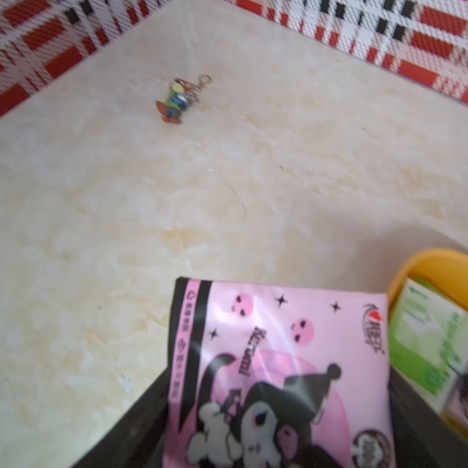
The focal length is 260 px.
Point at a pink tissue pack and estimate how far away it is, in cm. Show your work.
Position in the image: (278, 355)
Edges: (170, 373), (389, 373)
Span in the image = 389 − 170 = 219 px
True span ≈ 6.2 cm
Depth = focal length × true span / span in the image = 260 × 6.2 / 219 = 7.4 cm
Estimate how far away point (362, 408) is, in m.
0.071
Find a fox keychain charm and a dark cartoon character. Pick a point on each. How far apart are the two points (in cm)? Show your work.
Fox keychain charm: at (182, 90), depth ≈ 41.7 cm
Dark cartoon character: at (268, 426), depth ≈ 6.9 cm
Difference in the image plane ≈ 29.4 cm
Depth difference = 41.7 − 6.9 = 34.8 cm
Straight-line distance = √(difference in the image plane² + depth difference²) = √(29.4² + 34.8²) = 45.6 cm
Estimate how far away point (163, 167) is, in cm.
37.4
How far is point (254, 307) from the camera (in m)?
0.078
